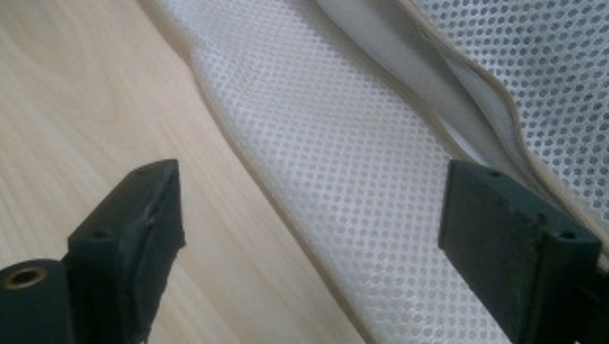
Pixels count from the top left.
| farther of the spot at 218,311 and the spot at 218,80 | The spot at 218,80. |
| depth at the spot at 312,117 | 6.9 inches. |
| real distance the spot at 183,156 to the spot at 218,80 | 1.4 inches. |
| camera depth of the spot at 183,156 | 6.6 inches. |
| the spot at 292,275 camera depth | 6.1 inches. |
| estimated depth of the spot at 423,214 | 6.4 inches. |
